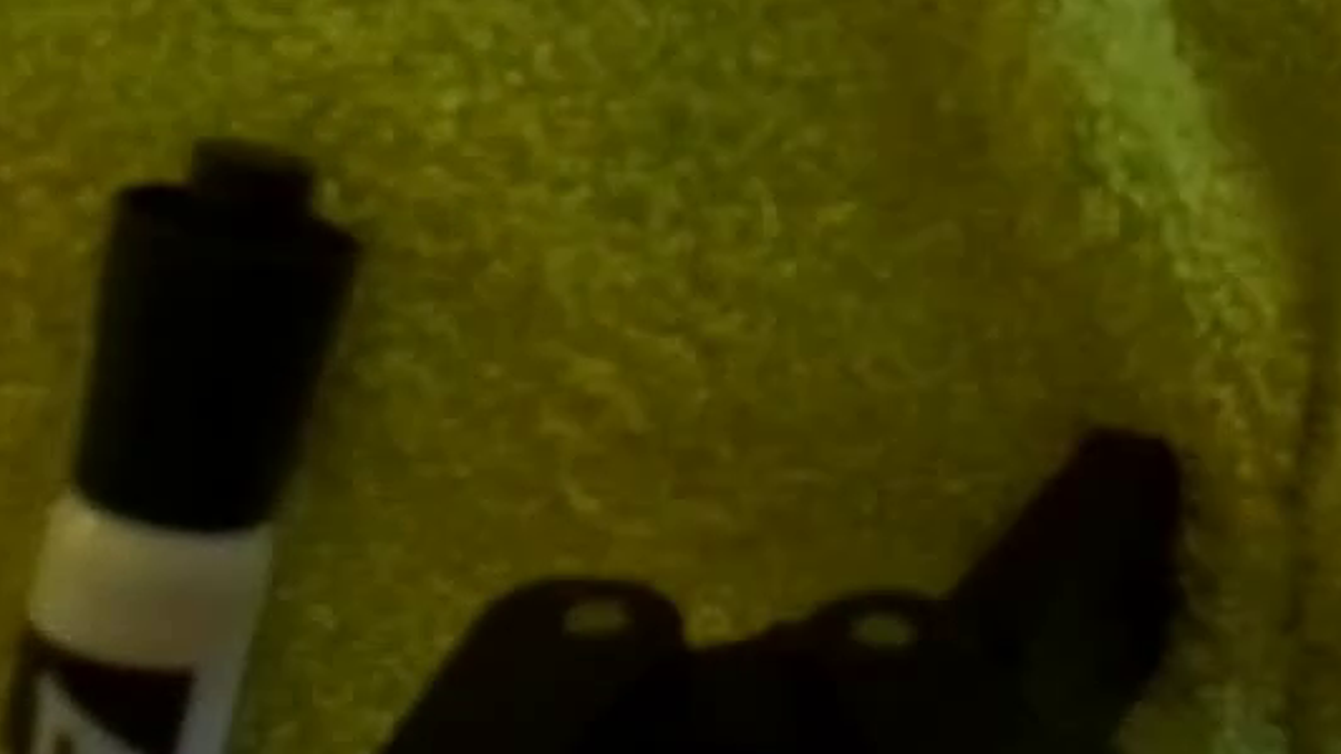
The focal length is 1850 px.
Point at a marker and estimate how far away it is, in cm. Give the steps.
Pixel: (228, 266)
Edge pixels: (21, 642), (235, 690)
Size in the image = √((235 − 21)² + (690 − 642)²) = 219 px
Real size ≈ 1.7 cm
Distance from the camera = focal length × real size / size in the image = 1850 × 1.7 / 219 = 14.4 cm
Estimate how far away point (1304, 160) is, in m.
0.151
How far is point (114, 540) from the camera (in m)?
0.144
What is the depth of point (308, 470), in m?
0.155
